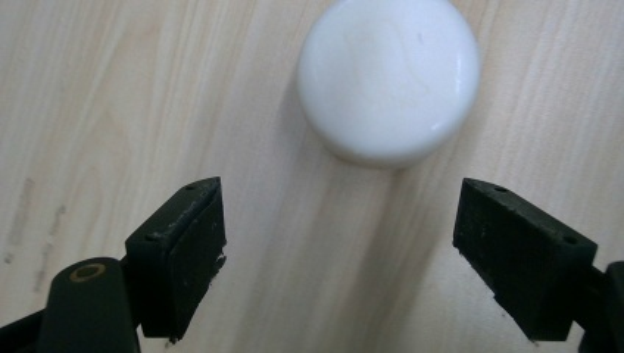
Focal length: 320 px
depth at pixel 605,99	0.128 metres.
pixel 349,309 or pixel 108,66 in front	Pixel 349,309.
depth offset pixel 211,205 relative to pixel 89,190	-0.091 metres.
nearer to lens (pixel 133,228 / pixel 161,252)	Pixel 161,252.
